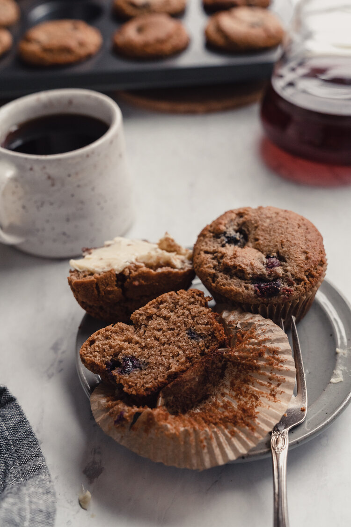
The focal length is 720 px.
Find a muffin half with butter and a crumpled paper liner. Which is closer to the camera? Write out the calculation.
Muffin half with butter: pixel (128, 276), depth ≈ 41.8 cm
Crumpled paper liner: pixel (220, 410), depth ≈ 36.4 cm
Comparison: 36.4 < 41.8
Closer: crumpled paper liner
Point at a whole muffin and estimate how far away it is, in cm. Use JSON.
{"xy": [262, 261], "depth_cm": 41.4}
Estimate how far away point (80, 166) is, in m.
0.456
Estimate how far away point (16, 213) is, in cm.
47.5
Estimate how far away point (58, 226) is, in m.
0.477
